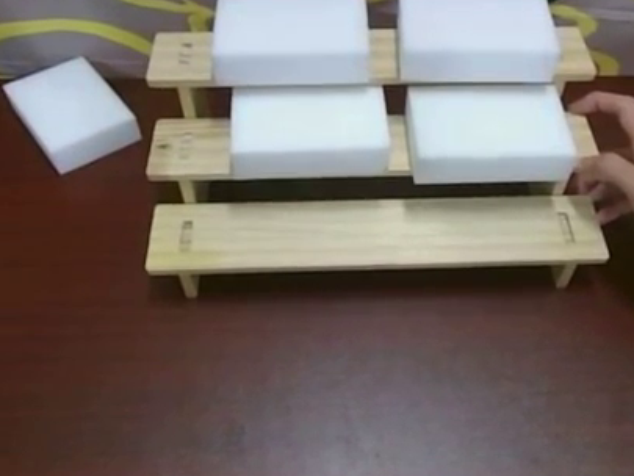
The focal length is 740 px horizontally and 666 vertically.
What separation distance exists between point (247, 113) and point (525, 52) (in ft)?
0.617

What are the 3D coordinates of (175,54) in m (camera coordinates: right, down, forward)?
(-0.097, -0.139, 0.495)

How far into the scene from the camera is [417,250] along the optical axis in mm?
486

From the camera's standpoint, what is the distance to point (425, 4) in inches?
18.80

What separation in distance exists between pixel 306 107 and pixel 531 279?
20.6 centimetres

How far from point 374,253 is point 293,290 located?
69 millimetres

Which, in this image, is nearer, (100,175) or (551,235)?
(551,235)

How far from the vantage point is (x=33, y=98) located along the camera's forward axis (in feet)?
2.009

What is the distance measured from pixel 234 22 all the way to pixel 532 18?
19.8 centimetres

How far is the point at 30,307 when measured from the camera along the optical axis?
1.722 feet

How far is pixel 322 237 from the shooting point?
496mm

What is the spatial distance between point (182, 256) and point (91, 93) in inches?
8.30

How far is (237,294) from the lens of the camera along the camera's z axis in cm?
52.6

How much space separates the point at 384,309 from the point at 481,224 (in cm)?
9.2

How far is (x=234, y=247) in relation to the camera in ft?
1.615

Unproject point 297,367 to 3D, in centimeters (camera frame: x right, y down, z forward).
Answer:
(-1.2, 9.0, 49.4)

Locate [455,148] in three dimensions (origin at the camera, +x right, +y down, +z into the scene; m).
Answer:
(0.088, -0.063, 0.461)

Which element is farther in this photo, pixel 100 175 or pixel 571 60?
pixel 100 175

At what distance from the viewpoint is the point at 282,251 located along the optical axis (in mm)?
491

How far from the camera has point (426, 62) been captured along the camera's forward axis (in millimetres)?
475
